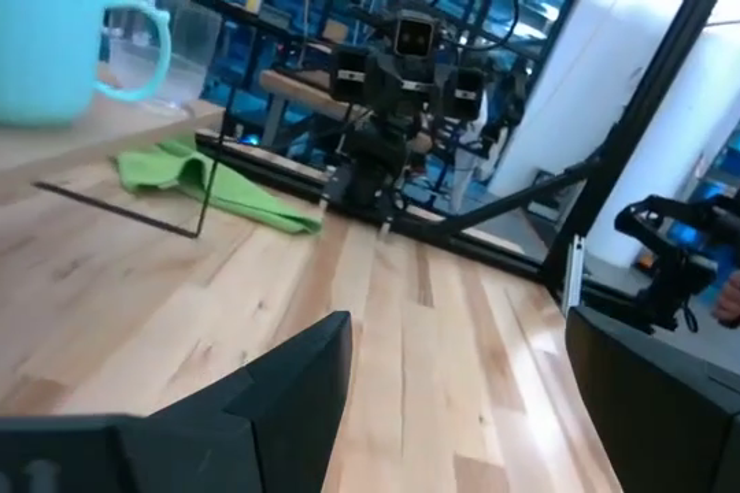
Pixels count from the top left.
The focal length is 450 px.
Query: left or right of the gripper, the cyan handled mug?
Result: Left.
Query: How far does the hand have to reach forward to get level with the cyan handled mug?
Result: 138mm.
